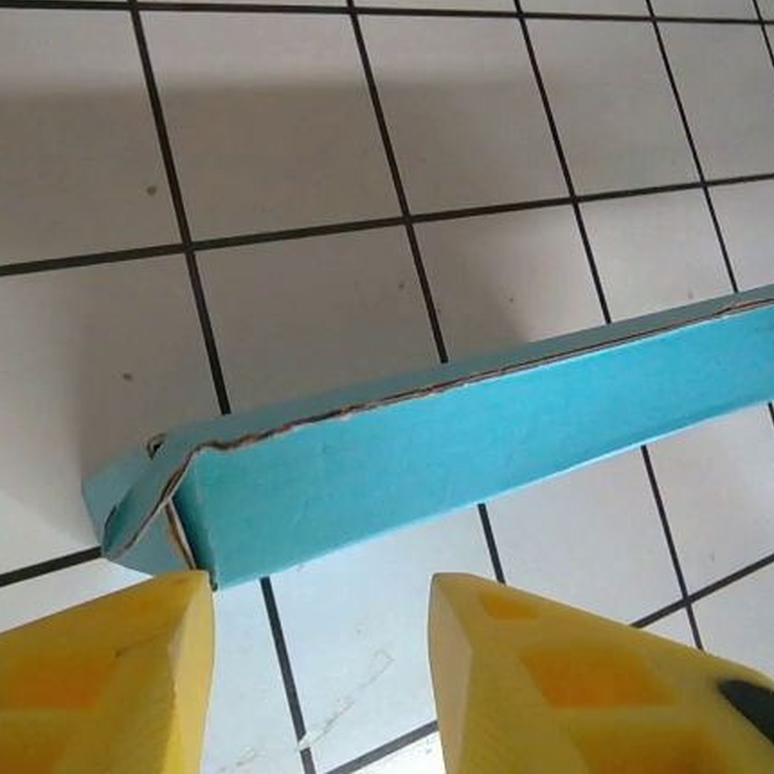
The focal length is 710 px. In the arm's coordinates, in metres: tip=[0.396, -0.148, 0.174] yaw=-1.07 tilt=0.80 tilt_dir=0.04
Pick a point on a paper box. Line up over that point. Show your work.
Paper box: at (242, 495)
Going straight down, the gripper lands at: (233, 582)
Offset right in the picture ≈ 0.000 m
Offset up in the picture ≈ 0.015 m
Picture right, in the arm's axes = (cos(yaw), sin(yaw)) = (cos(-1.07), sin(-1.07)) = (0.480, -0.877)
Picture up, in the arm's axes = (-sin(yaw), cos(yaw)) = (0.877, 0.480)
Move = offset right * picture right + offset up * picture up = 0.000 * (0.480, -0.877) + 0.015 * (0.877, 0.480) = (0.013, 0.007) m
New position = tip + move = (0.396, -0.148) + (0.013, 0.007) = (0.409, -0.141) m
Distance to move = sqrt(0.013^2 + 0.007^2) = 0.015 m
Lined up to begin with (within 0.02 m)? 0.015 < 0.02, so yes
